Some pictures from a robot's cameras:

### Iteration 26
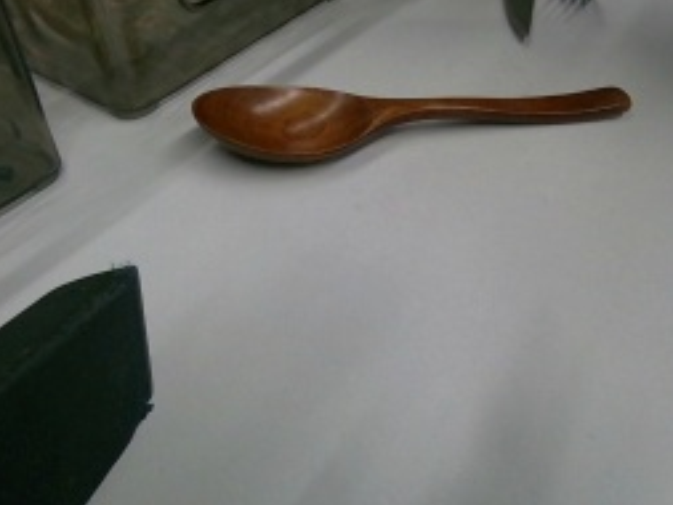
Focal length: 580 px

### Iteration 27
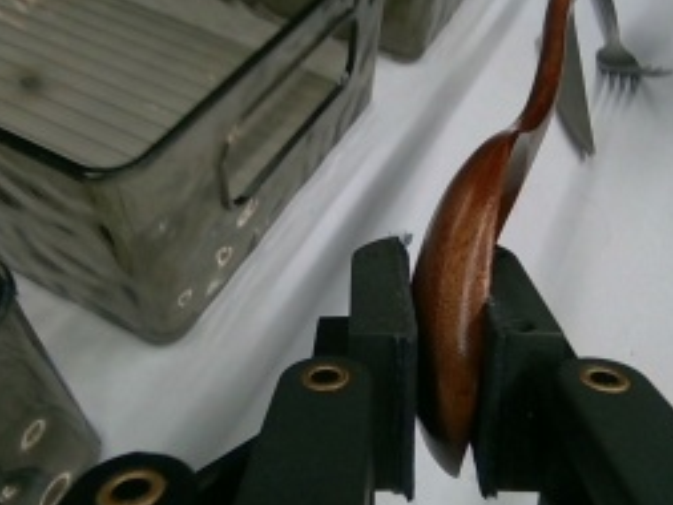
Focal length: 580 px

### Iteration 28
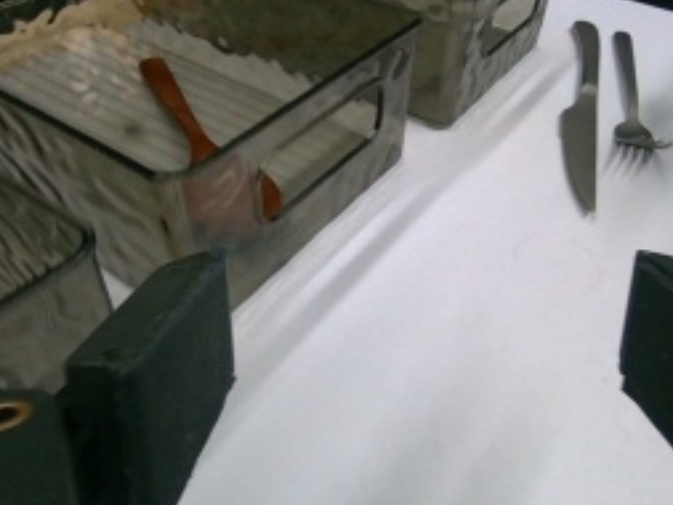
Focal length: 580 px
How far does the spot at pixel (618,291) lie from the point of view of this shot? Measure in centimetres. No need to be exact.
about 25 cm
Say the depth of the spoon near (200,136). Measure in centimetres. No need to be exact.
about 32 cm
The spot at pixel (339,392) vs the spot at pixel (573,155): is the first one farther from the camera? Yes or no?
no
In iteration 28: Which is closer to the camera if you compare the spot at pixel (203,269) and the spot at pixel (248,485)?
the spot at pixel (203,269)
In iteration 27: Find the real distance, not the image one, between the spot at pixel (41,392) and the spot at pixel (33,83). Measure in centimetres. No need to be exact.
about 18 cm
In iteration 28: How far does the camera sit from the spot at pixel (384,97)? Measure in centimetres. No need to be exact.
about 26 cm
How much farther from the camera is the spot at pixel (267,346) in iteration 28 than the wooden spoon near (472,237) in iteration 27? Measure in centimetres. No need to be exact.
14 cm
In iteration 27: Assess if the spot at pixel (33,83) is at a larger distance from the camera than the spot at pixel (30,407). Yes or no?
yes
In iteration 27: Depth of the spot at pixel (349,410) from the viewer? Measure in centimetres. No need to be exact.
about 6 cm
